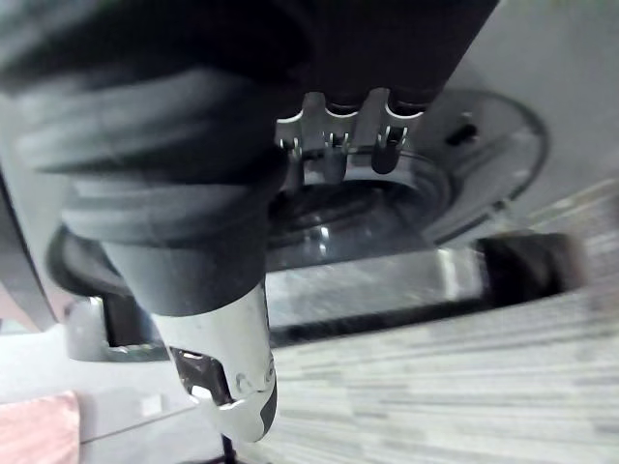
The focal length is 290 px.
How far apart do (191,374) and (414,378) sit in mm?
783

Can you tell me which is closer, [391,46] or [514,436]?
[391,46]

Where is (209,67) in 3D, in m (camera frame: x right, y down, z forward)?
(-0.013, -0.024, 0.041)

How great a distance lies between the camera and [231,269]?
0.065m

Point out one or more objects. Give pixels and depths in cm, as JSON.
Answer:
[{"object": "pink cloth", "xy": [34, 425], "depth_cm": 115.5}]

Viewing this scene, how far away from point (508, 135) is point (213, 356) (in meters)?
0.195

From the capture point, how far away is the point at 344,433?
92.7cm

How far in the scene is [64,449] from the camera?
3.849 ft

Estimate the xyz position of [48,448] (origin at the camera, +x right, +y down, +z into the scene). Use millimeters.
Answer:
(-1024, 833, 1150)

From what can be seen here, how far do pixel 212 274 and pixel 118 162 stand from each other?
0.091 ft

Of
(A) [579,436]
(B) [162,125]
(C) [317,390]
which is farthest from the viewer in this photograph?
(C) [317,390]

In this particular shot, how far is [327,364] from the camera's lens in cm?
98.8

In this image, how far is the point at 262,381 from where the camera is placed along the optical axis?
0.090 metres

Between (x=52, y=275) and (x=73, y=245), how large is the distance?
0.041m

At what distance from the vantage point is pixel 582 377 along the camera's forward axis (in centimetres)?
46.0

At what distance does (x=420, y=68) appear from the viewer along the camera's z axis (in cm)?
7.3

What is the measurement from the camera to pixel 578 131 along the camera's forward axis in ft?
0.580

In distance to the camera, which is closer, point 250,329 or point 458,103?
point 250,329
